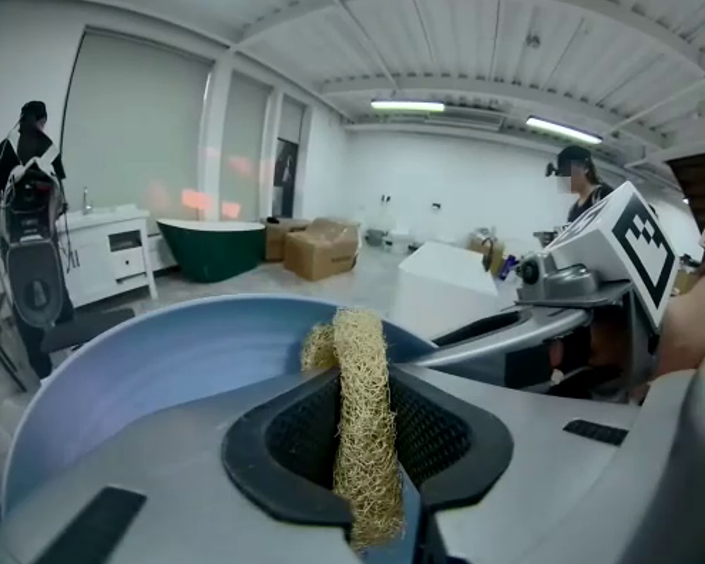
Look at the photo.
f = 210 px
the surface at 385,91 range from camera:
8 feet
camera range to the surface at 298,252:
8 feet
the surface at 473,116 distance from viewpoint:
9 feet
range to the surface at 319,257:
8 feet
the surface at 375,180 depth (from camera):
14 feet
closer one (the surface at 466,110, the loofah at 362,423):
The loofah at 362,423
